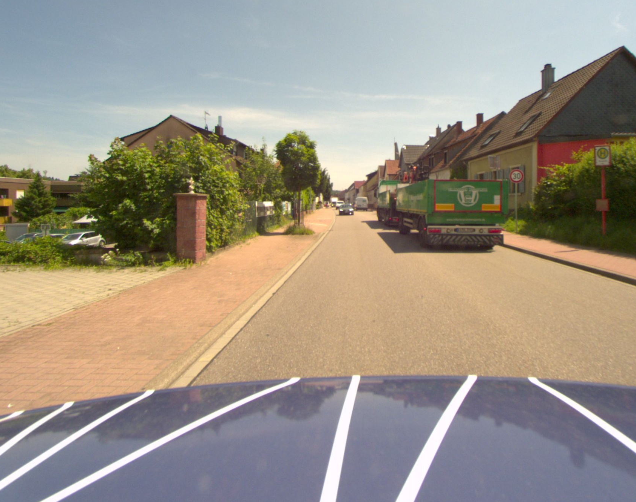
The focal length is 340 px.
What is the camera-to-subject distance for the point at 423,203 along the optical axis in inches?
414

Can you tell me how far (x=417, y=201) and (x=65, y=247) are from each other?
34.7ft

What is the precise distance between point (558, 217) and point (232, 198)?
11.8 meters

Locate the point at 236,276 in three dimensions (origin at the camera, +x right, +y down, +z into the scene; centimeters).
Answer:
(-182, 53, 834)

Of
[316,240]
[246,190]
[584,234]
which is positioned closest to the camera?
[584,234]

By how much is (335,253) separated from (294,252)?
4.54 ft

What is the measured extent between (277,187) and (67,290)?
13856mm

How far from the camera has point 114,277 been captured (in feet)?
27.7

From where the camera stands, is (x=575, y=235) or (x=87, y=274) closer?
(x=87, y=274)

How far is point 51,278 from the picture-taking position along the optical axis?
28.8 feet

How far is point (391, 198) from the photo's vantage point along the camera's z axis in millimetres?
18992

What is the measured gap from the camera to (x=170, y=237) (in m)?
9.90

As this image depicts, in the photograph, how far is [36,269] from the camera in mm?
9655

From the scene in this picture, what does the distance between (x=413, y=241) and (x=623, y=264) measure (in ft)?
23.9

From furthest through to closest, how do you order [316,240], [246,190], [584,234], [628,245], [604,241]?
[246,190] > [316,240] > [584,234] > [604,241] > [628,245]

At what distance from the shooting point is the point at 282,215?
22208mm

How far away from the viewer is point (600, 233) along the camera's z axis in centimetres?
934

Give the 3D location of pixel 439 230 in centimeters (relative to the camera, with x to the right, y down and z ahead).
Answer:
(359, -60, 982)

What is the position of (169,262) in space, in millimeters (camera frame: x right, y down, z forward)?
(-3918, 233, 9890)

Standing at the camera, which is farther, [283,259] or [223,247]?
[223,247]

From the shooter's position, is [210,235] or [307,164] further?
[307,164]

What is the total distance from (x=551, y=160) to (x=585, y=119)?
311 cm

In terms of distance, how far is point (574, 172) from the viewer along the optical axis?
1181cm
